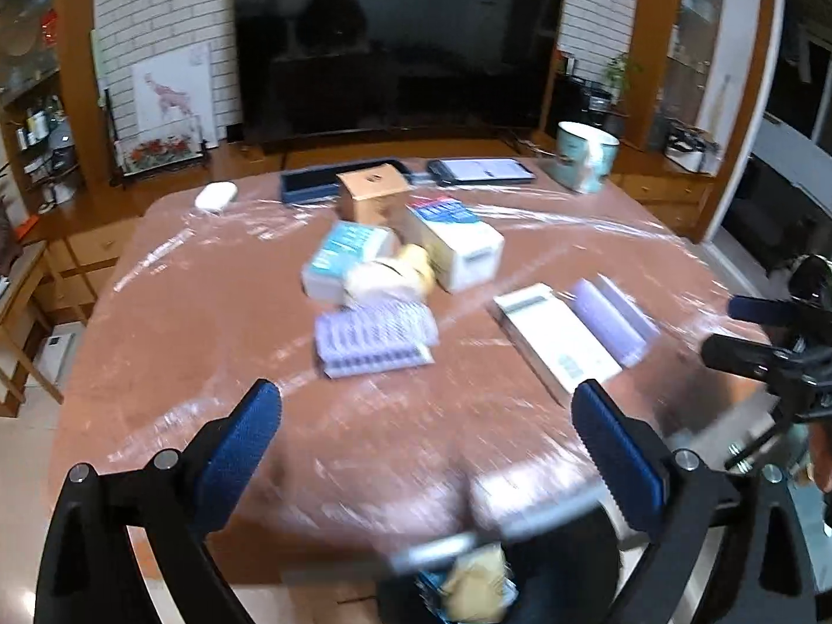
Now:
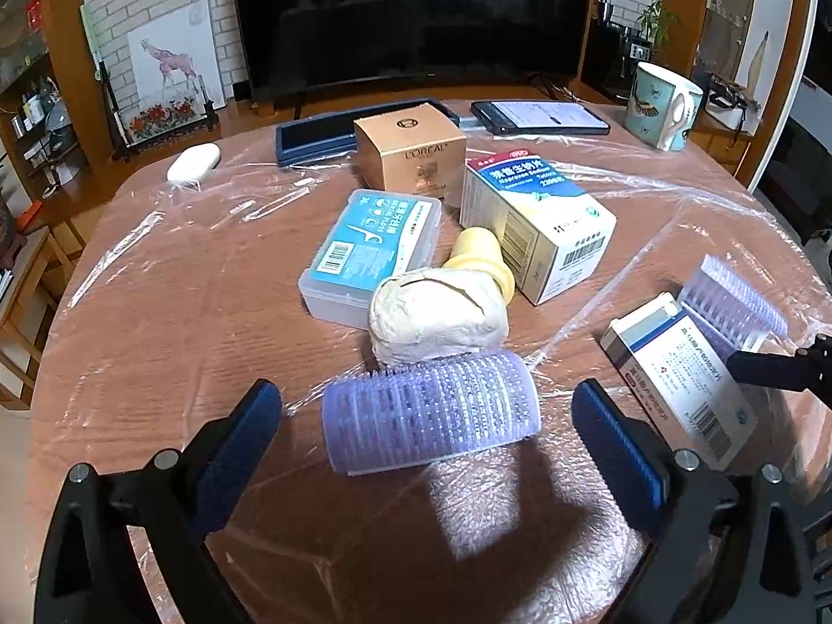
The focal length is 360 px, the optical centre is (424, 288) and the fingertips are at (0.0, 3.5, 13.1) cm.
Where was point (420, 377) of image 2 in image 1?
[369, 310]
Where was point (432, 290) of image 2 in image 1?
[378, 268]
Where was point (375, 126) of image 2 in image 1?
[352, 179]
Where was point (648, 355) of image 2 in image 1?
[519, 317]
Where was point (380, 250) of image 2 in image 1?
[353, 256]
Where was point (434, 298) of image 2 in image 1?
[379, 272]
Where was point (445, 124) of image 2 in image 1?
[399, 180]
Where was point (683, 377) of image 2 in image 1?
[547, 332]
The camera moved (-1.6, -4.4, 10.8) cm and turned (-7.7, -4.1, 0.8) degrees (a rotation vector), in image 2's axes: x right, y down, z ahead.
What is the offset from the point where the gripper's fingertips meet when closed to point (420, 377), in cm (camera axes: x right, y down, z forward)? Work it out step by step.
Match in image 1: (369, 310)
Lens distortion: small
Corrected for the turn = (369, 310) rotated by (7.7, 4.1, -0.8) degrees = (395, 262)
Shift in y = 262 − 377 = -115 px
Pixels from centre = 262 − 288 = -26 px
Depth = (focal length × move down − pixels from centre × move ahead) ÷ shift = (360 × (-4.4) − (-26) × 10.8) ÷ (-115) = (-1584 − (-280.8)) ÷ (-115) = -1303.2 ÷ (-115) = 11.3 cm
Right of the camera = (x − centre x) × depth ÷ focal length = (420 − 424) × 11.3 ÷ 360 = -0.1 cm
Down from the camera = (y − centre y) × depth ÷ focal length = (377 − 288) × 11.3 ÷ 360 = 2.8 cm
From the fingertips = (right, down, depth) − fingertips = (-0.1, 2.8, 11.3) − (0.0, 3.5, 13.1) = (-0.1, -0.7, -1.8) cm
Between the fingers? maybe
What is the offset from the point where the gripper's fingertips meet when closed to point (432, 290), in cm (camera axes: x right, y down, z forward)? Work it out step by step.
Match in image 1: (378, 268)
Lens distortion: small
Corrected for the turn = (378, 268) rotated by (7.7, 4.1, -0.8) degrees = (403, 220)
Shift in y = 220 − 290 = -70 px
Pixels from centre = 220 − 288 = -68 px
Depth = (focal length × move down − pixels from centre × move ahead) ÷ shift = (360 × (-4.4) − (-68) × 10.8) ÷ (-70) = (-1584 − (-734.4)) ÷ (-70) = -849.6 ÷ (-70) = 12.1 cm
Right of the camera = (x − centre x) × depth ÷ focal length = (432 − 424) × 12.1 ÷ 360 = 0.3 cm
Down from the camera = (y − centre y) × depth ÷ focal length = (290 − 288) × 12.1 ÷ 360 = 0.1 cm
From the fingertips = (right, down, depth) − fingertips = (0.3, 0.1, 12.1) − (0.0, 3.5, 13.1) = (0.3, -3.4, -1.0) cm
Between the fingers? no
